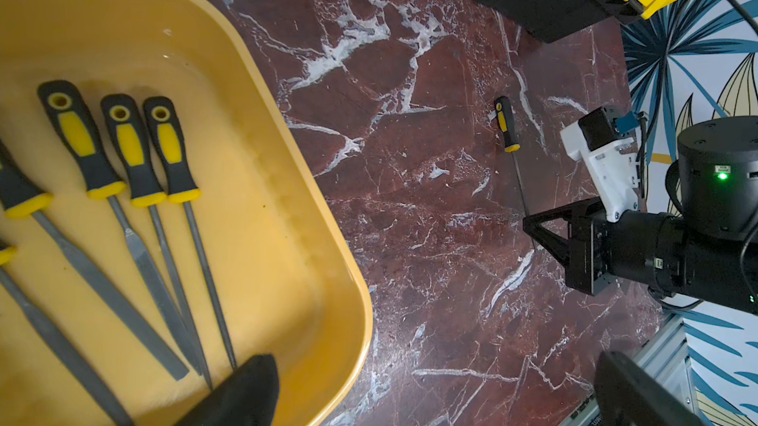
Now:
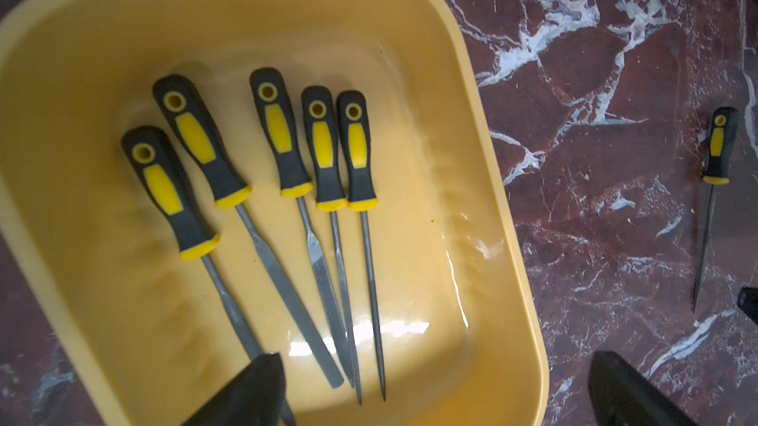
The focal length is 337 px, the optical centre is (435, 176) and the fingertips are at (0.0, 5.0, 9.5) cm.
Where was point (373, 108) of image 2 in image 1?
[184, 110]
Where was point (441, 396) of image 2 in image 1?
[297, 360]
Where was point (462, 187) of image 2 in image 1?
[278, 170]
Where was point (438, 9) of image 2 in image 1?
[215, 17]
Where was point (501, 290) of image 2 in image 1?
[330, 256]
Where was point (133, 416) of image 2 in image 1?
out of view
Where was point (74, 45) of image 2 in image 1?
out of view
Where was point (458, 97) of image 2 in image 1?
[254, 93]
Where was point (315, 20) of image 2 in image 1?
[106, 36]
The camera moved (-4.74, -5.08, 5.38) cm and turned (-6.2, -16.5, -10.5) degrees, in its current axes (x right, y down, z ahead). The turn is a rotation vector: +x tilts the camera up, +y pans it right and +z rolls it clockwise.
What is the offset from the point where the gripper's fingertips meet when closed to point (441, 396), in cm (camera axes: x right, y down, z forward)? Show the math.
Match in image 1: (297, 360)
Lens distortion: small
Corrected for the turn = (297, 360) rotated by (6.2, 16.5, 10.5) degrees = (381, 287)
Disparity in y = 287 − 396 = -109 px
Pixels from centre = 287 − 176 = 111 px
Depth = (focal length × move down − pixels from centre × move ahead) ÷ disparity = (337 × (-5.08) − 111 × 5.38) ÷ (-109) = (-1711.96 − 597.18) ÷ (-109) = -2309.14 ÷ (-109) = 21.2 cm
Right of the camera ≈ 0.4 cm
Down from the camera ≈ 13.0 cm
From the fingertips = (right, down, depth) − fingertips = (0.4, 13.0, 21.2) − (0.0, 5.0, 9.5) = (0.4, 8.0, 11.7) cm
Would closing now pinch that exact spot? no
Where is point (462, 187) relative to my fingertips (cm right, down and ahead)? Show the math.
Match in image 1: (278, 170)
Lens distortion: small
Corrected for the turn = (278, 170) rotated by (6.2, 16.5, 10.5) degrees = (390, 117)
Disparity in x = 390 − 462 = -72 px
Pixels from centre = 390 − 435 = -45 px
Depth = (focal length × move right − pixels from centre × move ahead) ÷ disparity = (337 × (-4.74) − (-45) × 5.38) ÷ (-72) = (-1597.38 − (-242.1)) ÷ (-72) = -1355.28 ÷ (-72) = 18.8 cm
Right of the camera = (x − centre x) × depth ÷ focal length = (462 − 435) × 18.8 ÷ 337 = 1.5 cm
Down from the camera = (y − centre y) × depth ÷ focal length = (187 − 176) × 18.8 ÷ 337 = 0.6 cm
From the fingertips = (right, down, depth) − fingertips = (1.5, 0.6, 18.8) − (0.0, 5.0, 9.5) = (1.5, -4.4, 9.3) cm
Would closing now pinch that exact spot? no
